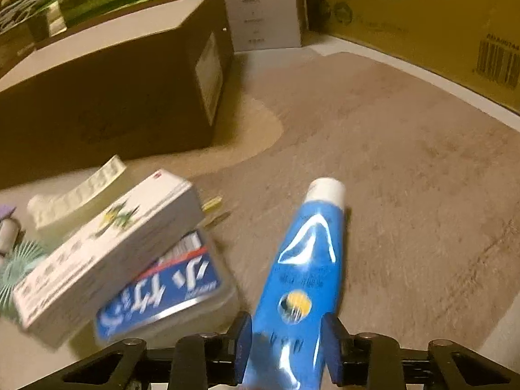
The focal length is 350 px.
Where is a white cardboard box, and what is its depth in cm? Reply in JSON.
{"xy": [62, 294], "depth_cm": 15.1}
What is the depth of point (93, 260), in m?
0.164
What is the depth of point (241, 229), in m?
0.245
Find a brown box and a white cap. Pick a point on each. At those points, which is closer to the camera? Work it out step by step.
Brown box: pixel (484, 3), depth ~ 25.8 cm
White cap: pixel (326, 188), depth ~ 22.8 cm
Compare the depths: 22.8 < 25.8
Answer: white cap
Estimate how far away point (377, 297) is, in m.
0.196
